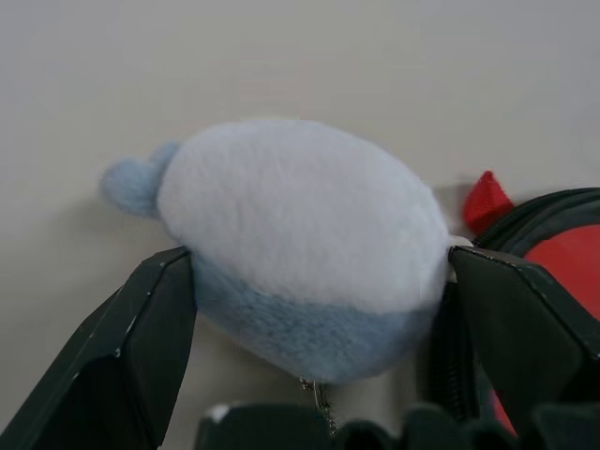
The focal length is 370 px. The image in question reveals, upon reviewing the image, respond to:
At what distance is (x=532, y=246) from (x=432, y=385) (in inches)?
2.60

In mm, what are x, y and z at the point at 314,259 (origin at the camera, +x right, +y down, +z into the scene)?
(3, 7, 84)

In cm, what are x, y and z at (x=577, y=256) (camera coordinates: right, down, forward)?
(9.8, 1.0, 12.8)

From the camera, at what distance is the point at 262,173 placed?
0.303ft

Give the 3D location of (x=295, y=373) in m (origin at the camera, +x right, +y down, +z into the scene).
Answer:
(-0.001, 0.036, 0.090)

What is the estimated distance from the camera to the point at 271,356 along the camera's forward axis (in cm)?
8.9

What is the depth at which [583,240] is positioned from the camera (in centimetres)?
13.1

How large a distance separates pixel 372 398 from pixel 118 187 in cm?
9.3

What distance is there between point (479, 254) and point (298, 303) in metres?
0.044

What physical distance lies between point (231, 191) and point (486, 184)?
0.107 m

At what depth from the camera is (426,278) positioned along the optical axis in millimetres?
89

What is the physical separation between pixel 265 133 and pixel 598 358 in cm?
8.3

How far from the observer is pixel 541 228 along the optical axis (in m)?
0.130

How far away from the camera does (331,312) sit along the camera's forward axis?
0.275 feet

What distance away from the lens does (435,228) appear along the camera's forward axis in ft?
0.308

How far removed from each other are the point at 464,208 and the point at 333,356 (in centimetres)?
8.9

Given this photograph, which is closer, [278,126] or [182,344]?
[182,344]

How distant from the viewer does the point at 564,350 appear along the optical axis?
6.1 centimetres

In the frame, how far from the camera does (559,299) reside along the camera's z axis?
0.067 metres
